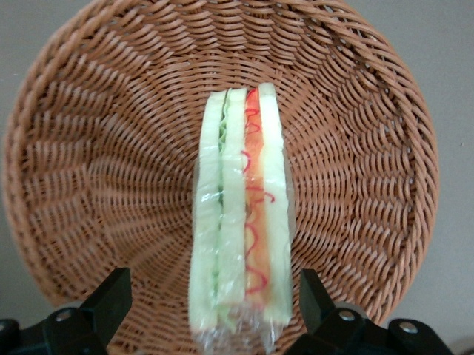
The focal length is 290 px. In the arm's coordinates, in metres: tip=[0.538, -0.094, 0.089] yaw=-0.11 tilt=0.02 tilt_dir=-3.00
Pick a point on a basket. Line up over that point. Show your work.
Basket: pixel (89, 171)
Where the gripper would land: (217, 273)
Error right in the picture: about -0.111 m
Error up in the picture: about 0.049 m
Picture right, in the arm's axes = (cos(yaw), sin(yaw)) = (cos(-0.11), sin(-0.11)) = (0.994, -0.110)
Picture up, in the arm's axes = (-sin(yaw), cos(yaw)) = (0.110, 0.994)
Move = error right * picture right + error up * picture up = -0.111 * (0.994, -0.110) + 0.049 * (0.110, 0.994) = (-0.105, 0.061) m
Target = tip + move = (0.538, -0.094) + (-0.105, 0.061) = (0.433, -0.033) m
Distance to move = sqrt((-0.105)^2 + 0.061^2) = 0.121 m
Lined up already (within 0.02 m)? 0.121 >= 0.02, so no
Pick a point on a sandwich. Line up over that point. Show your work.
Sandwich: pixel (241, 214)
Where the gripper would land: (217, 273)
Error right in the picture: about 0.014 m
Error up in the picture: about 0.039 m
Picture right, in the arm's axes = (cos(yaw), sin(yaw)) = (cos(-0.11), sin(-0.11)) = (0.994, -0.110)
Picture up, in the arm's axes = (-sin(yaw), cos(yaw)) = (0.110, 0.994)
Move = error right * picture right + error up * picture up = 0.014 * (0.994, -0.110) + 0.039 * (0.110, 0.994) = (0.018, 0.037) m
Target = tip + move = (0.538, -0.094) + (0.018, 0.037) = (0.556, -0.057) m
Distance to move = sqrt(0.018^2 + 0.037^2) = 0.041 m
Lined up already (within 0.02 m)? 0.041 >= 0.02, so no
